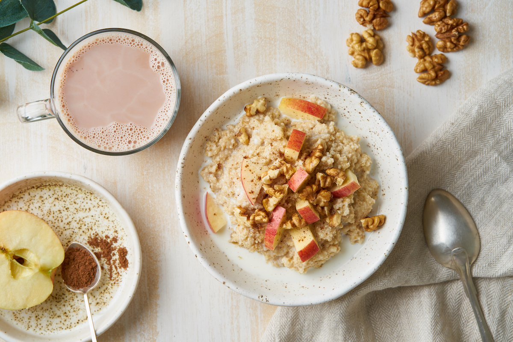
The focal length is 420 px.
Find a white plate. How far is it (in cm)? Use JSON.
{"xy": [254, 264], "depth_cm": 37.6}
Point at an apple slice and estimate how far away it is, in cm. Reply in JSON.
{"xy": [251, 179], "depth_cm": 33.6}
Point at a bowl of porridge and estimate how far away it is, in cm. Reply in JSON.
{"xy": [290, 188], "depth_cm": 33.0}
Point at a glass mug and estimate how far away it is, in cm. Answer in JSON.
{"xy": [110, 92], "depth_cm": 35.3}
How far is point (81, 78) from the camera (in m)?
0.355
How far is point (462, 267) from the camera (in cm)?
37.2
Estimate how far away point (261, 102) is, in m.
0.358
